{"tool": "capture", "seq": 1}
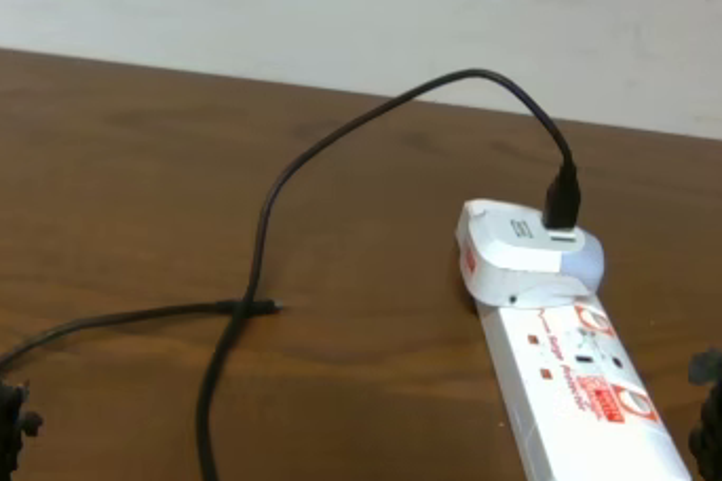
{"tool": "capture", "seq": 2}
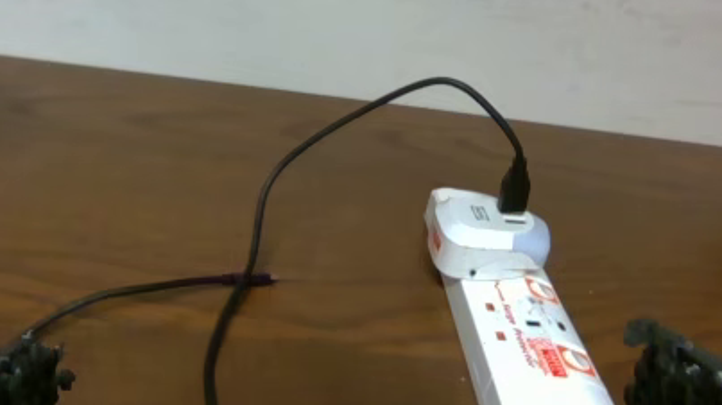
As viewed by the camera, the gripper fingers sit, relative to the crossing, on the right.
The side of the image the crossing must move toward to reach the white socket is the right.
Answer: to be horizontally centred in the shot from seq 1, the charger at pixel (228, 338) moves right.
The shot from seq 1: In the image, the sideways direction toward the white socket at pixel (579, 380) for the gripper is right.
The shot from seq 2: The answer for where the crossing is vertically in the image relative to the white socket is up.
